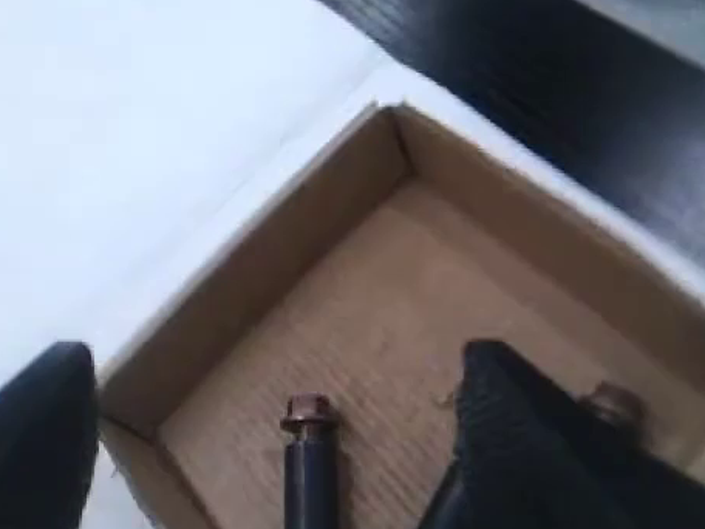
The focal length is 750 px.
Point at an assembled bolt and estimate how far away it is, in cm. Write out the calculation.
Pixel: (308, 491)
Edges: (283, 491), (339, 491)
Apparent size = 339 - 283 = 56 px
True size ~ 1.9 cm
Depth = focal length * true size / apparent size = 750 * 1.9 / 56 = 25.4 cm
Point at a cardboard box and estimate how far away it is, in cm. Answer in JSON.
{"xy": [251, 266], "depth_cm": 29.2}
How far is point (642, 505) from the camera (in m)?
0.073
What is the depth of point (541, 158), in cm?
30.2
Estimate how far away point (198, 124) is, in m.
0.374
